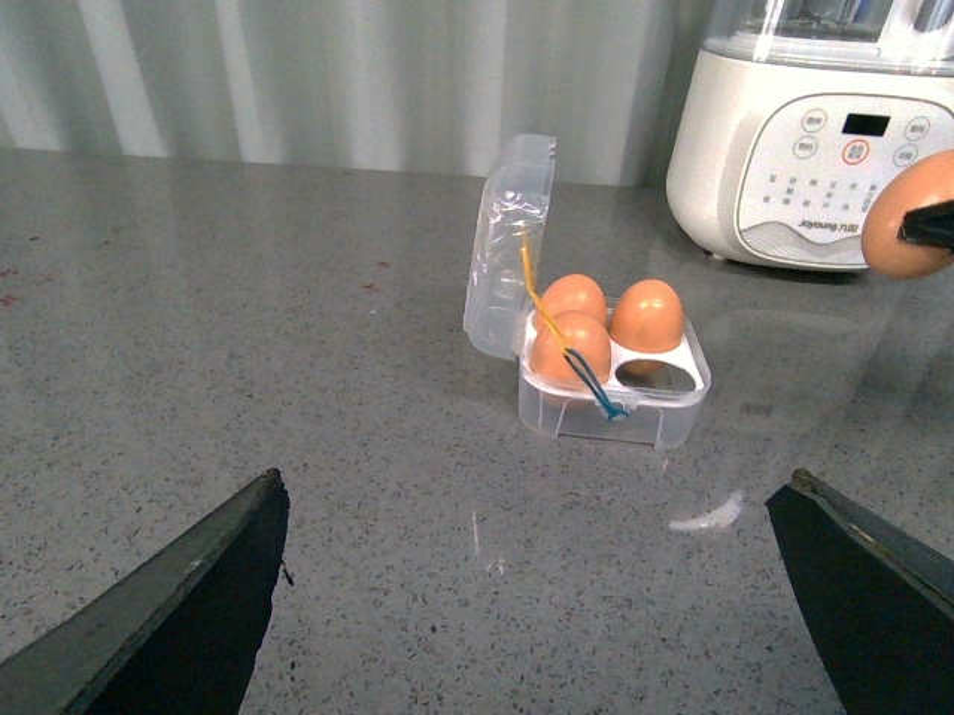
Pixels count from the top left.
Right or left: which way to slide the gripper toward the box located at column 661, row 402?
[1] right
[2] left
[1] right
how far is the egg located at column 926, row 185 off the gripper centerline, left or right?
[1] 18.6 cm right
[2] 18.6 cm left
[1] 18.6 cm right
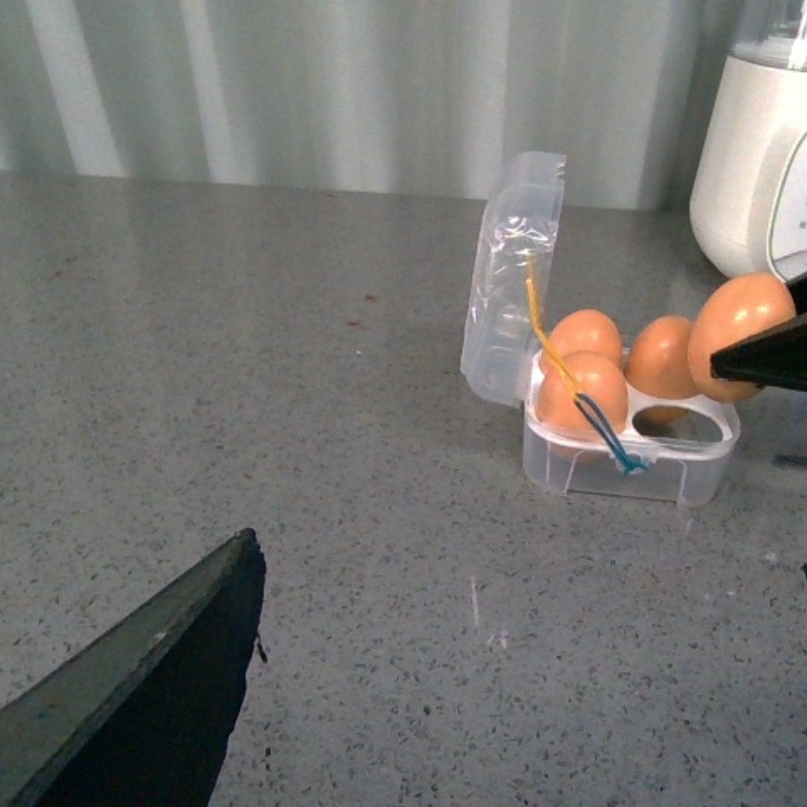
Right or left: which way to slide the gripper toward the egg located at column 752, row 303?
[1] left
[2] right
[2] right
how far is the box located at column 685, row 453 off the gripper centerline, left or right?
[1] 8.6 cm left
[2] 8.6 cm right
[2] 8.6 cm right
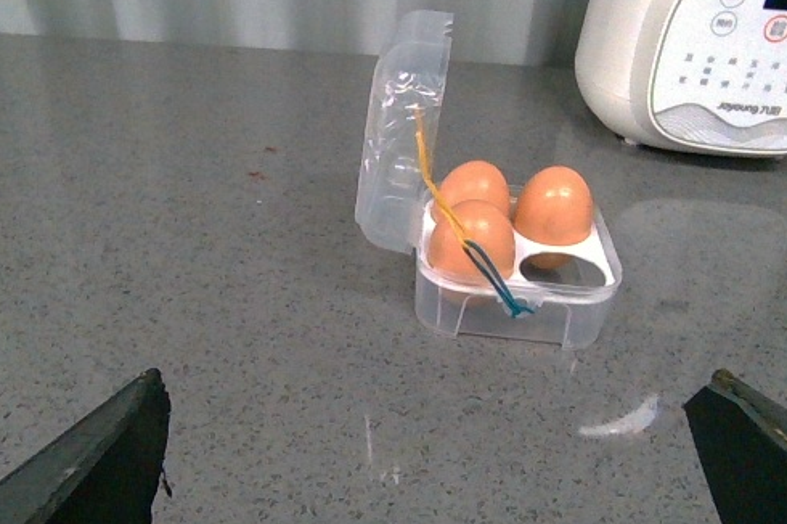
Right or left: which way to slide the gripper toward the box located at column 570, row 298?
[1] left
[2] right
[2] right
how far is the egg located at column 485, row 224 off the gripper centerline, left or right?
[1] 4.6 cm right
[2] 4.6 cm left
[1] 4.6 cm right
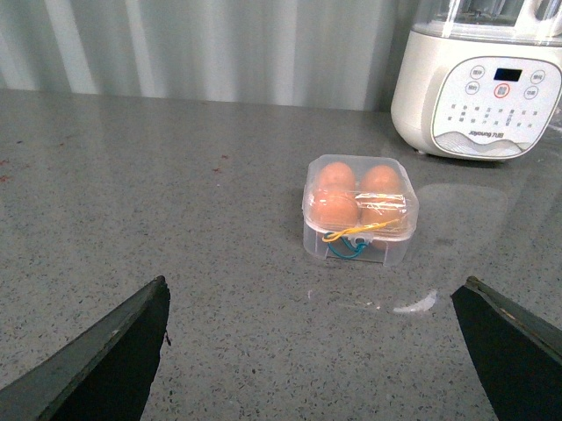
Right or left: which way to slide the gripper toward the box located at column 360, row 201?
[1] right
[2] left
[1] right
how far is the egg located at column 338, row 174 off the gripper centerline, left or right?
[1] 4.9 cm left
[2] 4.9 cm right
[2] 4.9 cm right
